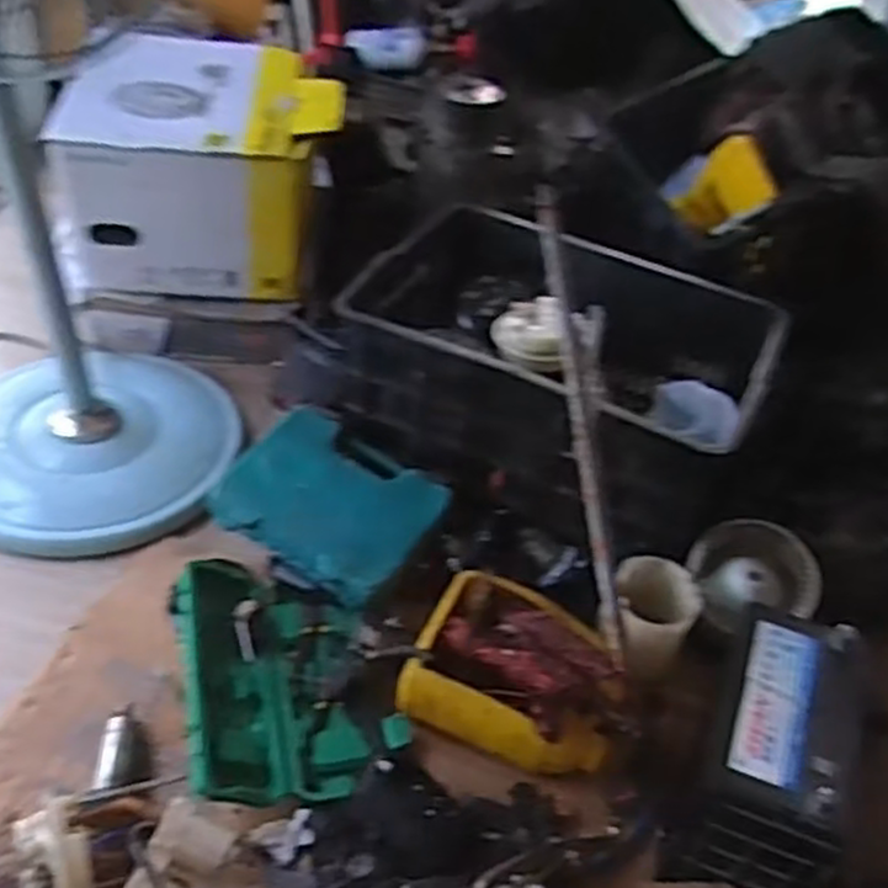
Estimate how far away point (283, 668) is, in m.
0.954
